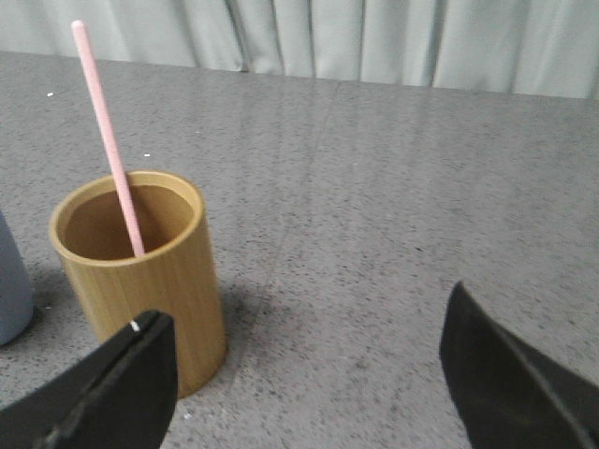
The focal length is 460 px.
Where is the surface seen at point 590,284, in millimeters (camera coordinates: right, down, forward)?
(242, 59, 383)

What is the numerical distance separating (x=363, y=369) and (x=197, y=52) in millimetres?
596

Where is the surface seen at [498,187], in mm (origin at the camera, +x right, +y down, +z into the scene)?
(213, -28, 489)

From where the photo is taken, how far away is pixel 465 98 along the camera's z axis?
2.143ft

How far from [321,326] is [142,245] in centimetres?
14.4

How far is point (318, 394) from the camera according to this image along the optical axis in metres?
0.31

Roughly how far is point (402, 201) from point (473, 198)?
2.83 inches

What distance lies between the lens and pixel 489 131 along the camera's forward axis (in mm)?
581

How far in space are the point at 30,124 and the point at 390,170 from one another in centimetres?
46.3

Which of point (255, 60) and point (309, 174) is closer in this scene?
point (309, 174)

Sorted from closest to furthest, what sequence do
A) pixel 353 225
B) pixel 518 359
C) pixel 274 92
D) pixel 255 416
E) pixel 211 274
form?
1. pixel 518 359
2. pixel 211 274
3. pixel 255 416
4. pixel 353 225
5. pixel 274 92

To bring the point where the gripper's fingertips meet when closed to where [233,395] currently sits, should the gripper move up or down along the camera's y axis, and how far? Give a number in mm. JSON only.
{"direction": "down", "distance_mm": 89}

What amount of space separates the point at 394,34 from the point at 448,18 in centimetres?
7.4

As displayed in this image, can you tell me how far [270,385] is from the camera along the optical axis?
12.36 inches

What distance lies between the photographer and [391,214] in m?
0.46

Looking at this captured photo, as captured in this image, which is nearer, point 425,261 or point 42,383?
point 42,383

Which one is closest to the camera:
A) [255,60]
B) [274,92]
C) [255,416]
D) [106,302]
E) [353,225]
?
[106,302]

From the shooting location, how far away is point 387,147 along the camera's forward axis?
0.56 metres

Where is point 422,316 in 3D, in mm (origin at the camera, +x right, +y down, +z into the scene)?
(98, 80, 358)

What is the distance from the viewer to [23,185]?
499 millimetres

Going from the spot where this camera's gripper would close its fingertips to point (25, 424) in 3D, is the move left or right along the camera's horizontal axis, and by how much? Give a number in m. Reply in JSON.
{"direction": "left", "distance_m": 0.043}

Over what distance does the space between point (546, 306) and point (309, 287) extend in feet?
0.61

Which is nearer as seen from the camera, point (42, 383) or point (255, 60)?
point (42, 383)

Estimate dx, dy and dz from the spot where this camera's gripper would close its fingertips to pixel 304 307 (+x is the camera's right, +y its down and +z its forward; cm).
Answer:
(0.3, 4.2, 24.9)

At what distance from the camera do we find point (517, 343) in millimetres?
90

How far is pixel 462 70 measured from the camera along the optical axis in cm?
66.5

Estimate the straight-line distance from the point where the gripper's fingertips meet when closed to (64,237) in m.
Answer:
0.18
